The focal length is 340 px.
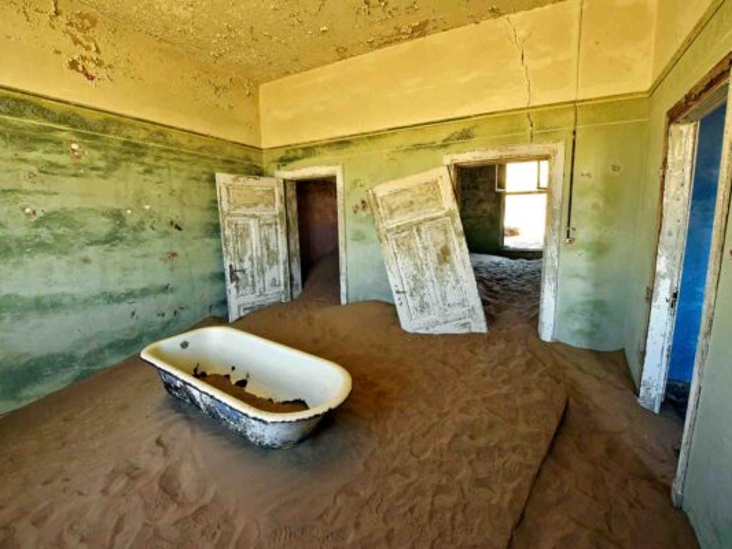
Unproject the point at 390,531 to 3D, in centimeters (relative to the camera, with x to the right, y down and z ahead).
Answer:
(13, 128, 166)

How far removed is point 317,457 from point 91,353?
9.19 ft

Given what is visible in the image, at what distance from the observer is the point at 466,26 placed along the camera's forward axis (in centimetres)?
341

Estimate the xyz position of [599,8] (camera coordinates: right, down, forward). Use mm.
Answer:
(2028, -2301, 2800)

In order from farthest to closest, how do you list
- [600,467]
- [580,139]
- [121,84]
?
[121,84] > [580,139] > [600,467]

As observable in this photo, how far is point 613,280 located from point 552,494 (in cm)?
212

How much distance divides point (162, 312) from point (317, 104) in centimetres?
323

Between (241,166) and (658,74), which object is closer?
(658,74)

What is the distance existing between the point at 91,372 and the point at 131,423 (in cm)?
136

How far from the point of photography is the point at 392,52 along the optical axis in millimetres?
3857

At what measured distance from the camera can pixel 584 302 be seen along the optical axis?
3150mm

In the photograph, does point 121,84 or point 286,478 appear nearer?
point 286,478

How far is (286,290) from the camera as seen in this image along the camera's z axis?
16.7 ft

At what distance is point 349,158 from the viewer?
14.2ft

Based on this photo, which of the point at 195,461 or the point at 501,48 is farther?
the point at 501,48

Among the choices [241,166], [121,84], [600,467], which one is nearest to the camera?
[600,467]

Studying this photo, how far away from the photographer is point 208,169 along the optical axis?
4.37 m

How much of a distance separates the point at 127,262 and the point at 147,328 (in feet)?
2.53

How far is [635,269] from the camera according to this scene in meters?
2.80

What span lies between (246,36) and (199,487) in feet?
13.6

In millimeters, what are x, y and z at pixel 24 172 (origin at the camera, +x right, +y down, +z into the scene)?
(-2876, -866, 2984)

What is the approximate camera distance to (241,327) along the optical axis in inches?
172

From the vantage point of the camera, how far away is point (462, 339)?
11.5 feet
